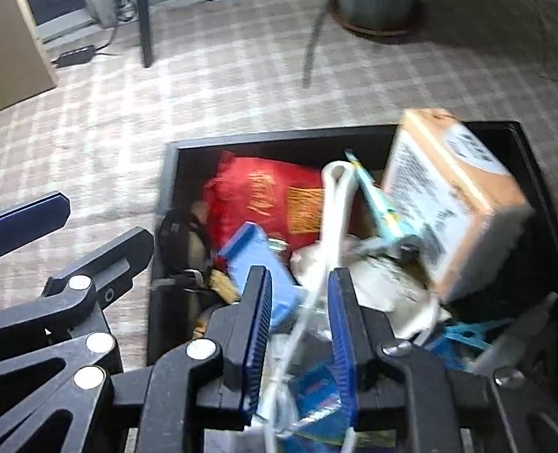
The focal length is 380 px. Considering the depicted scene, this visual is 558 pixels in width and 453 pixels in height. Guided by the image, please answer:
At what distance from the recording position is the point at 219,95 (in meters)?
0.390

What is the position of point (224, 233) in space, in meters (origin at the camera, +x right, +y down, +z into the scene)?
(-0.041, 0.006, 0.285)

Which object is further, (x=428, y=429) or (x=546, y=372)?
(x=546, y=372)

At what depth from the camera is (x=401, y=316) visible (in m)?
0.223

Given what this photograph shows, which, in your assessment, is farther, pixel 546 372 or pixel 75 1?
pixel 75 1

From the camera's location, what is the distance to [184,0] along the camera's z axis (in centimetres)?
48.0

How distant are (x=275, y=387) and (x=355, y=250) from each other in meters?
0.109

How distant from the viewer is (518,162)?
0.928 ft

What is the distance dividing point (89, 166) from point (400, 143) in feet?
1.032

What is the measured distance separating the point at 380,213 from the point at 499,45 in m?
0.345

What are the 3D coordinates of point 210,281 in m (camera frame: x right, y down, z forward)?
(-0.051, 0.041, 0.276)

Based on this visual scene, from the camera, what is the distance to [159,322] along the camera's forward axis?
0.810ft

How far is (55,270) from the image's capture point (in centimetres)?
32.0

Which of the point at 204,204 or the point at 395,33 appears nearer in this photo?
the point at 204,204

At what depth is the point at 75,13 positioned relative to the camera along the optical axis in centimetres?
47.7

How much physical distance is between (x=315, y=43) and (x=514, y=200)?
0.322 meters

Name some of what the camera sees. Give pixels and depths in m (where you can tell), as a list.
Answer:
- white cable [333,213]
- blue box [249,255]: 0.267 m
- orange tissue pack [450,200]: 0.199 m
- red pouch [261,194]: 0.279 m
- black tray [170,200]: 0.286 m

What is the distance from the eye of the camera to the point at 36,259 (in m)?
0.327
